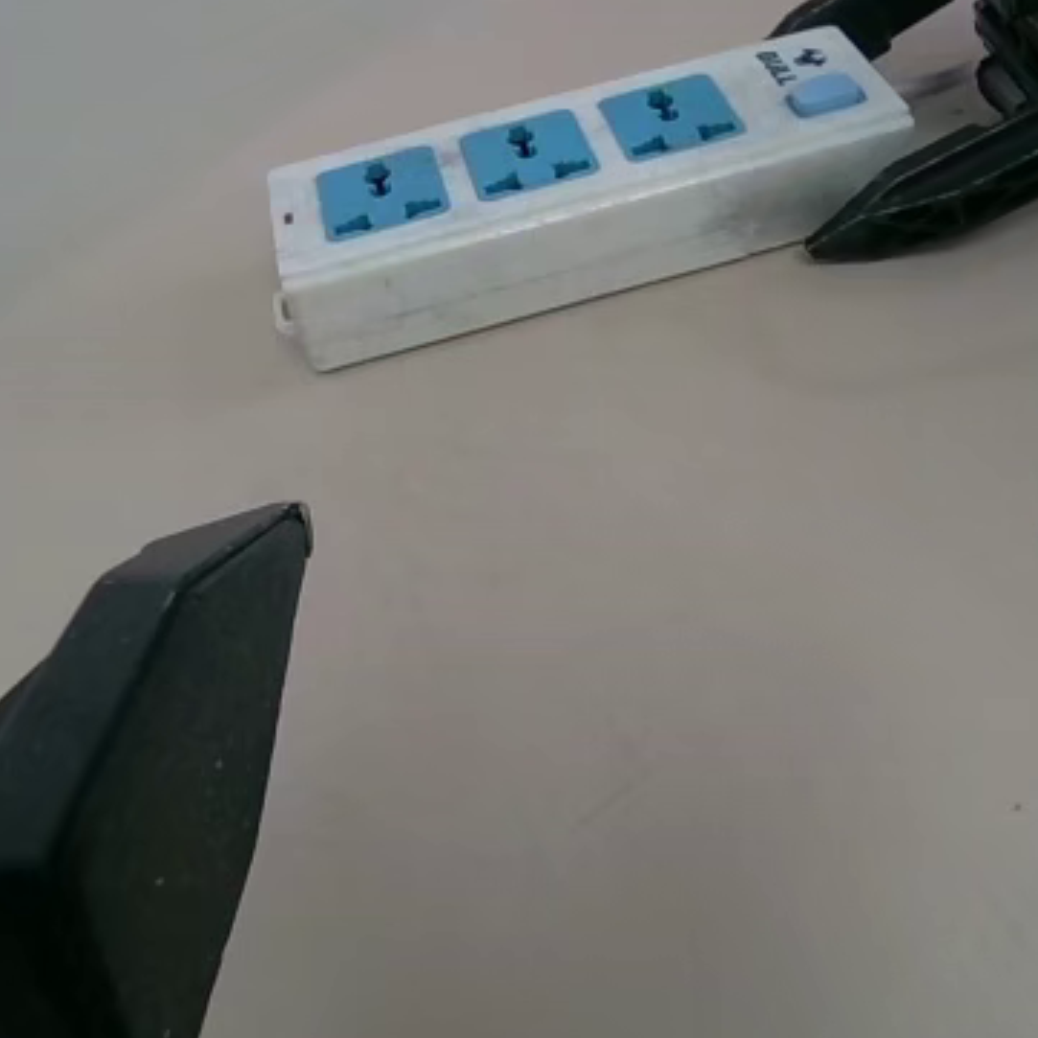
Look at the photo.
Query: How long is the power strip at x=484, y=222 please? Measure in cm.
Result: about 17 cm
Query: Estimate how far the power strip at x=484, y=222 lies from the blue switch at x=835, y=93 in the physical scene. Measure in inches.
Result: about 4 in
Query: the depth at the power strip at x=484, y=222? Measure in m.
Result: about 0.29 m
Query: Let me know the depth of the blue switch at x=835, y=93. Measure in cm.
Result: about 31 cm
